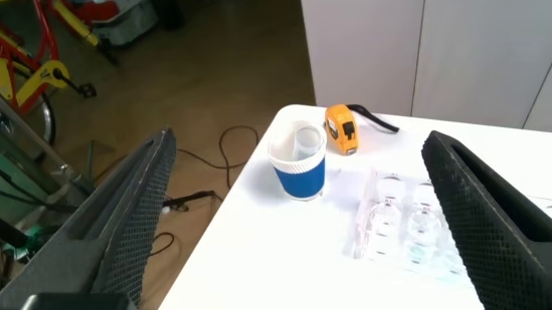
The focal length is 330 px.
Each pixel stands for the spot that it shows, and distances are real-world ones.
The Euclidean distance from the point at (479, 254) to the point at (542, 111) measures 1.349 meters.
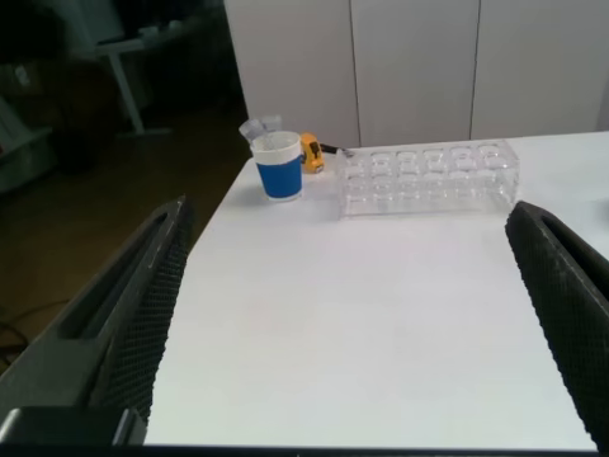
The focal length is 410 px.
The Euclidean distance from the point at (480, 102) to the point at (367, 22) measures 0.459 meters.
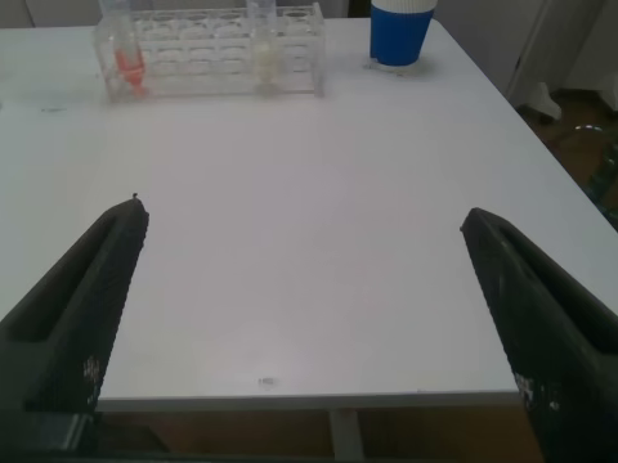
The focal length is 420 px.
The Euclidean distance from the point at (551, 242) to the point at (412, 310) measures 0.132 meters.
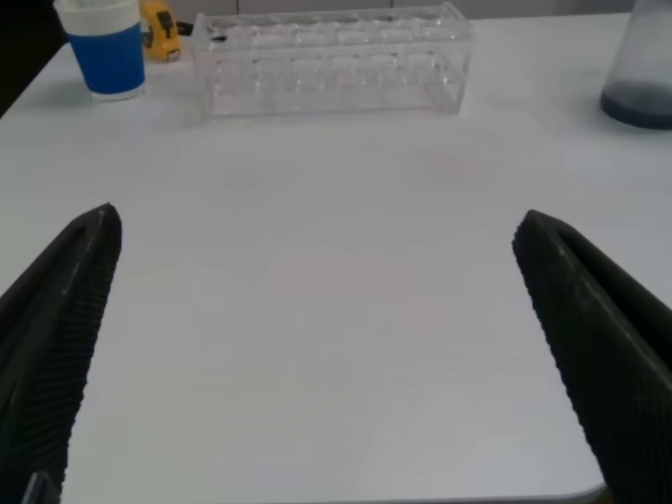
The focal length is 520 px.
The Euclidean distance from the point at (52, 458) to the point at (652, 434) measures 0.090 meters.
